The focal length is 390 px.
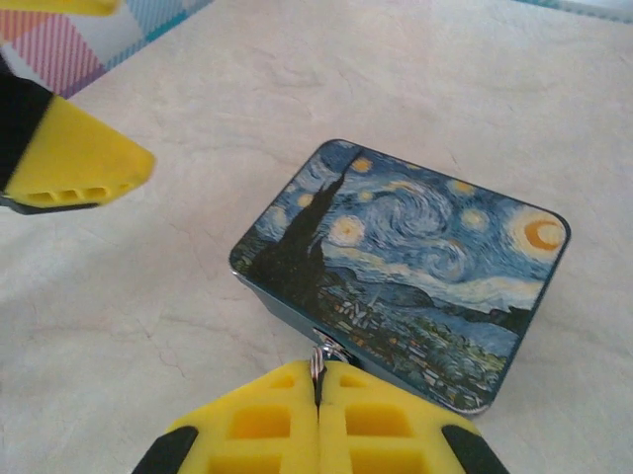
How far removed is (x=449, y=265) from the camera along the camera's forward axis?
0.219 m

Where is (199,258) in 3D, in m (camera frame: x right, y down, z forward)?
(-0.103, 0.018, 0.355)

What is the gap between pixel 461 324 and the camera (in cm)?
20.1

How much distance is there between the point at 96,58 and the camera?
0.616 metres

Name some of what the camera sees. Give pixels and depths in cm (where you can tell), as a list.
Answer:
- tiny key (318, 357)
- tin (415, 247): 23.0 cm

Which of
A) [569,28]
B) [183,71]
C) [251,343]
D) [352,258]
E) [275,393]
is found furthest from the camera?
[183,71]

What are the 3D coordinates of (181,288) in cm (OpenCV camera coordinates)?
(-11.5, 4.4, 34.2)

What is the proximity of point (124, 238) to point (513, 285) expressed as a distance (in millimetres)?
349

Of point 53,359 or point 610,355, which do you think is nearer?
point 610,355

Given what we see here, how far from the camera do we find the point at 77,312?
352mm

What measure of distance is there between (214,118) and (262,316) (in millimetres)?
270

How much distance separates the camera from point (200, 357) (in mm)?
303

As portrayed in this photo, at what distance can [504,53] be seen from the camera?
419mm

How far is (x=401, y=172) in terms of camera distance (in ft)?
0.860

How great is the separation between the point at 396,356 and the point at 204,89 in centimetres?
43.6

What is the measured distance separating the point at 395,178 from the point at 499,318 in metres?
0.111

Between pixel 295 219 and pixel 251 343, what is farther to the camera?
pixel 251 343

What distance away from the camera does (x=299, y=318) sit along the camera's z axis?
0.235 m
